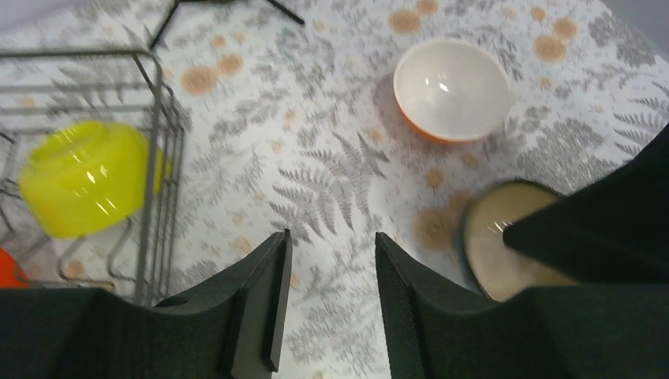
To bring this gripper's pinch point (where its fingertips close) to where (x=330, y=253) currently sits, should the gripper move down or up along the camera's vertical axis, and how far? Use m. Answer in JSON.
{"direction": "down", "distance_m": 0.041}

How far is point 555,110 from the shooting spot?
39.2cm

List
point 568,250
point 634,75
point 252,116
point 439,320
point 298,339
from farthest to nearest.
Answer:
point 634,75 > point 252,116 > point 298,339 > point 568,250 > point 439,320

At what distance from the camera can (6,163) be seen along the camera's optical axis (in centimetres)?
36.1

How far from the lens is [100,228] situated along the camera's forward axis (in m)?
0.258

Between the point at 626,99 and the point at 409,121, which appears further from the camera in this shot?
the point at 626,99

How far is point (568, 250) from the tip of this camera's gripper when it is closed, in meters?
0.116

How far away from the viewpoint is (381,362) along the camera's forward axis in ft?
1.015

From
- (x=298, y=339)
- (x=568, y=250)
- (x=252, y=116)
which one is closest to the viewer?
(x=568, y=250)

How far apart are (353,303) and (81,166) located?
253mm

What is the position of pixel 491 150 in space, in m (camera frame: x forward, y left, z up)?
(0.375, -0.173, 0.047)

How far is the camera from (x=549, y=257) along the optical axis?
0.559 feet

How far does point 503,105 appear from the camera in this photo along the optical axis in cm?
33.5

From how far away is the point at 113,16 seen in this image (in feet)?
1.386

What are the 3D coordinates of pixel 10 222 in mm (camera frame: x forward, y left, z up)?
(342, 331, -30)

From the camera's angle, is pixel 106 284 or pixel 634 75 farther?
pixel 634 75

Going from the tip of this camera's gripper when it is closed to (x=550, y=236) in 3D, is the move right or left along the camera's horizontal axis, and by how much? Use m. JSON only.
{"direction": "right", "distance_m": 0.109}

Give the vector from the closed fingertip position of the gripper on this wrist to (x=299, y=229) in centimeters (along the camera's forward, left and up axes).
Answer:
(19.6, 3.5, -1.8)

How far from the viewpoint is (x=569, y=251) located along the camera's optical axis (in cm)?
16.2

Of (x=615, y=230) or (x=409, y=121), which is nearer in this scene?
(x=615, y=230)

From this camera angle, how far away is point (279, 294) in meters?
0.129

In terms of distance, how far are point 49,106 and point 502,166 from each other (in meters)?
0.515

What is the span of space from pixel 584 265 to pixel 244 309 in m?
0.160

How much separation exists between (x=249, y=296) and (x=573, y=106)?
0.448 meters

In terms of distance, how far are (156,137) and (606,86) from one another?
0.489 m

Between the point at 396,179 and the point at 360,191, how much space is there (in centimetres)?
4.1

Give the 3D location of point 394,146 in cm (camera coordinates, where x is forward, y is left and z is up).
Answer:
(37.4, -6.5, 5.1)
